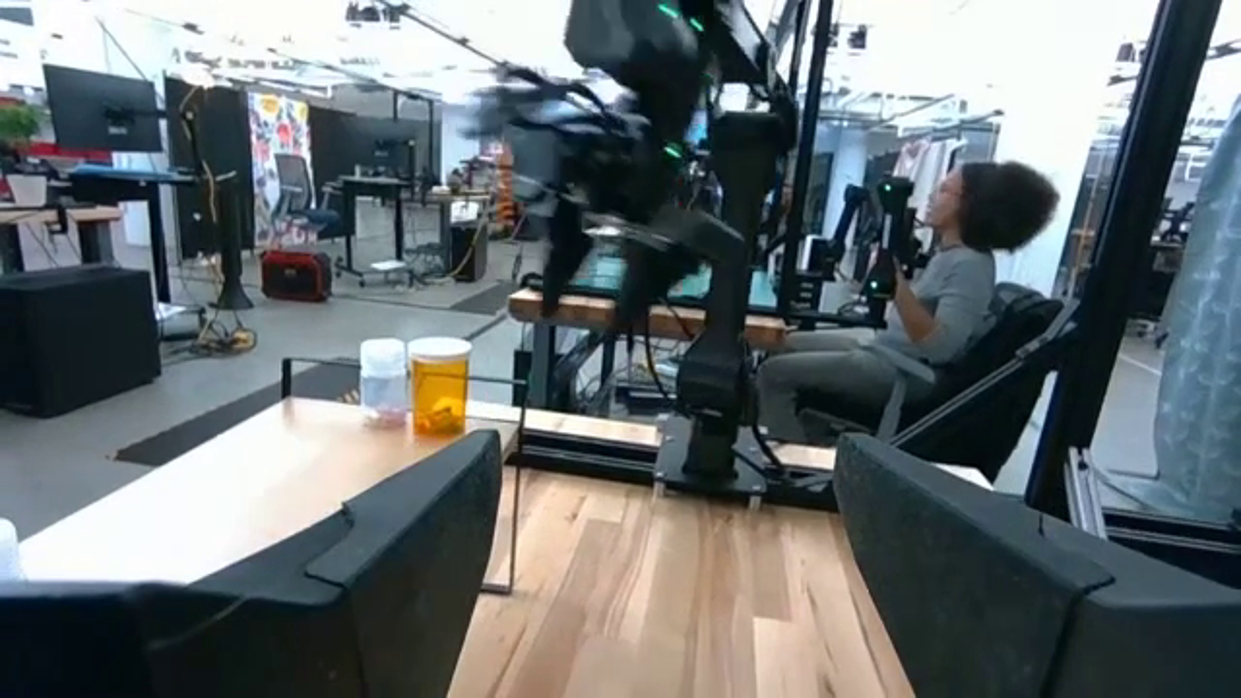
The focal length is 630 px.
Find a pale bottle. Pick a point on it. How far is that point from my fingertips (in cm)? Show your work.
Where the fingertips would meet: pixel (683, 463), depth ≈ 11.0 cm
Pale bottle: pixel (386, 380), depth ≈ 48.6 cm
Ahead = object depth - fingertip depth = 48.6 - 11.0 = 37.6 cm
Right of the fingertips ≈ -19.5 cm
Down from the fingertips ≈ 0.2 cm
Distance = √(ahead² + right² + down²) = √(37.6² + (-19.5)² + 0.2²) = 42.4 cm
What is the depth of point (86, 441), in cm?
261.3
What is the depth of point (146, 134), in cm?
372.1
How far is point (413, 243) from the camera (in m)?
5.806
